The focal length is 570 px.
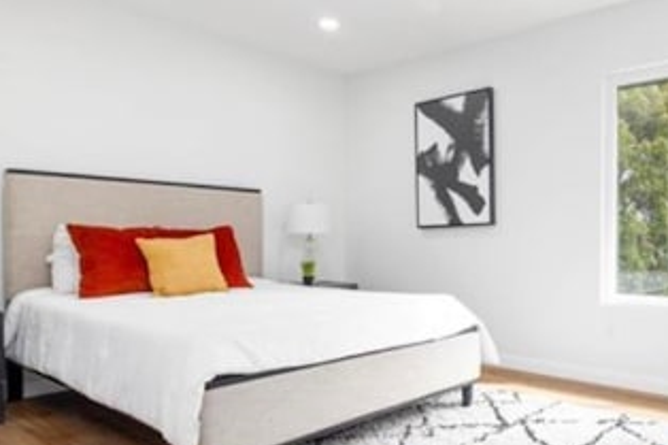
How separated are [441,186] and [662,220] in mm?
1771

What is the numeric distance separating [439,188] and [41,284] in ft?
9.01

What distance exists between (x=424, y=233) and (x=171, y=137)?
2.03 metres

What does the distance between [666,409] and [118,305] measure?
9.75 ft

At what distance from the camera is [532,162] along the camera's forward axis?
12.9 ft

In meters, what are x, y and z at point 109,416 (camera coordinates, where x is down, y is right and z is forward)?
(1.07, -1.17, 3.43)

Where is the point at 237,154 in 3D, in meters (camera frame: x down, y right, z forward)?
(-0.53, -0.71, 4.86)

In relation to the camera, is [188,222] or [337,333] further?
[188,222]

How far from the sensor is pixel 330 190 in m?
5.45

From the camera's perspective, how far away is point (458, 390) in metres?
3.26

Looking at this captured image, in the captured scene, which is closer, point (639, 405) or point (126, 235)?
point (639, 405)

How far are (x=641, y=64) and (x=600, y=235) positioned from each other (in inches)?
44.1

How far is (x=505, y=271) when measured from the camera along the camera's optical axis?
4.11 m

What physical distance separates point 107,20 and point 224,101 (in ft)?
2.99

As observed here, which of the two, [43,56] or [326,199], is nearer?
[43,56]

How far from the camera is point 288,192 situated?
5.16 meters

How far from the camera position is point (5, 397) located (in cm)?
346

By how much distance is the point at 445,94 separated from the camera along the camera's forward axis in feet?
15.0

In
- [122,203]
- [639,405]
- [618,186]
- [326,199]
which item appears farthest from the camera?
[326,199]

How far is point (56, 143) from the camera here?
4.06m

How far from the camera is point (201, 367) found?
2.10 metres

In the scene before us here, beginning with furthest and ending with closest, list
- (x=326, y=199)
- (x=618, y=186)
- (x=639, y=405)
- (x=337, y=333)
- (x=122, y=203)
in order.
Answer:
1. (x=326, y=199)
2. (x=122, y=203)
3. (x=618, y=186)
4. (x=639, y=405)
5. (x=337, y=333)

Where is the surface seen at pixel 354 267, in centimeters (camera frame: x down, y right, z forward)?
(43, 24, 547)
